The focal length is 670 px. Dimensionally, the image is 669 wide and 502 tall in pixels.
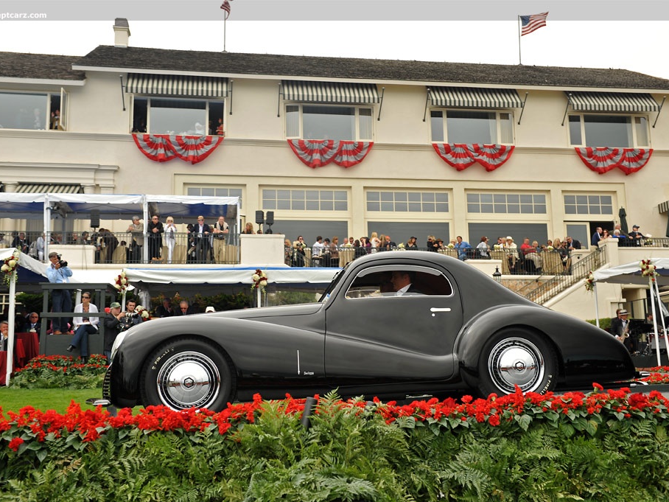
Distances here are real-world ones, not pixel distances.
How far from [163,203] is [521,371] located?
2073 cm

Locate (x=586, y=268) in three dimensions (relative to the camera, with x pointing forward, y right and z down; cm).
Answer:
(2667, 1003, 71)

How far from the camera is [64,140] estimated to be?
97.6 feet

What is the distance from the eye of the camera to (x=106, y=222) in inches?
1118

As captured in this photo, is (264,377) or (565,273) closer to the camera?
(264,377)

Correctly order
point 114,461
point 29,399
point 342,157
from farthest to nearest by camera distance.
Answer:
point 342,157, point 29,399, point 114,461

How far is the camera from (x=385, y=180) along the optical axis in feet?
106

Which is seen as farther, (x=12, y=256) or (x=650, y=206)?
(x=650, y=206)

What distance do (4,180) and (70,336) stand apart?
1614 centimetres

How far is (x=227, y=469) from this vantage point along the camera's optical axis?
479 cm

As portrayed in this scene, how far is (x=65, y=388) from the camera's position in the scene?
13325 millimetres

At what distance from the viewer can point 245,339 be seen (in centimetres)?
652

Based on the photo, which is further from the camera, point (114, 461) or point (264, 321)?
point (264, 321)

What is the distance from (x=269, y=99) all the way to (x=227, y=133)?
2740 millimetres

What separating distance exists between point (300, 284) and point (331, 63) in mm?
18488

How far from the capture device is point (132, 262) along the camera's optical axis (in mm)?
24333

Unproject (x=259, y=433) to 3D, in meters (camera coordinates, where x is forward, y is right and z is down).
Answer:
(4.79, -0.54, 1.32)

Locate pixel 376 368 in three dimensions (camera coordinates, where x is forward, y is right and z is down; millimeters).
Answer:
(6627, 413, 1165)

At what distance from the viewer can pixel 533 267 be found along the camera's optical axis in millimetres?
27132

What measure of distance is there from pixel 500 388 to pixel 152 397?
3397 mm

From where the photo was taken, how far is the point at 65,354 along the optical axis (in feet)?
51.2

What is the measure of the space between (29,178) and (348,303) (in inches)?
1028

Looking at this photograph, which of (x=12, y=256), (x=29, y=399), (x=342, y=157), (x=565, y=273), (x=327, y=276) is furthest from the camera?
(x=342, y=157)
